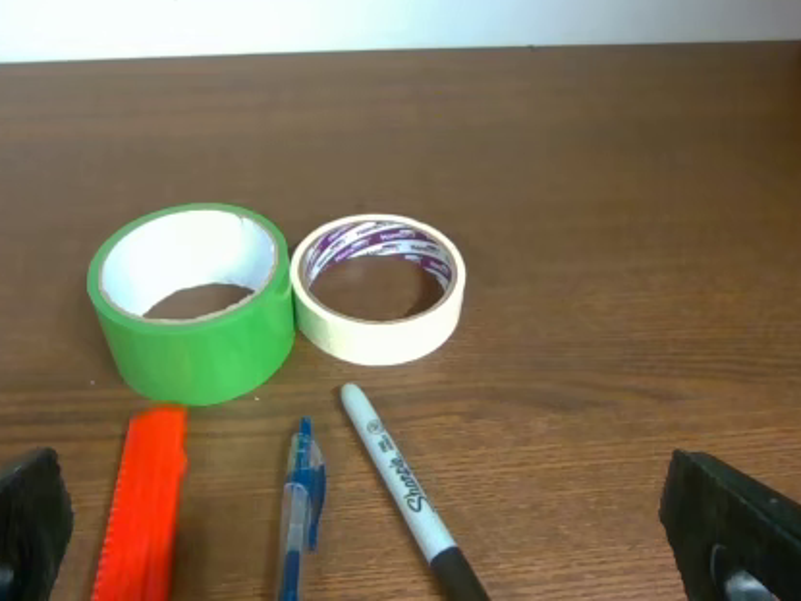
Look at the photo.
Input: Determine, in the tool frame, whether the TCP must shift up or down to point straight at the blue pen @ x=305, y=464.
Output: It's down.
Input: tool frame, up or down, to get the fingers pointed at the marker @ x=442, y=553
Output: Move the gripper down.
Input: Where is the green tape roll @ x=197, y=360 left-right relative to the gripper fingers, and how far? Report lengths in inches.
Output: I'd say 2.9 in left.
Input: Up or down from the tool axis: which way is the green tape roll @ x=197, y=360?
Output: It's down.
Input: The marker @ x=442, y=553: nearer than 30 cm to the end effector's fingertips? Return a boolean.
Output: true
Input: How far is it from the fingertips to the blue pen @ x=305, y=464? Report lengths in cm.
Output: I'd put it at 17.0 cm.
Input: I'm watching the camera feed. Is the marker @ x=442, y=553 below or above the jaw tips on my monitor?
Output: The marker @ x=442, y=553 appears below the jaw tips in the photo.
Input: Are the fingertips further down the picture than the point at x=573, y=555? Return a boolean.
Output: False.
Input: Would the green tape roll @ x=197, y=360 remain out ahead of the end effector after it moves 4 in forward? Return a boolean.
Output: true
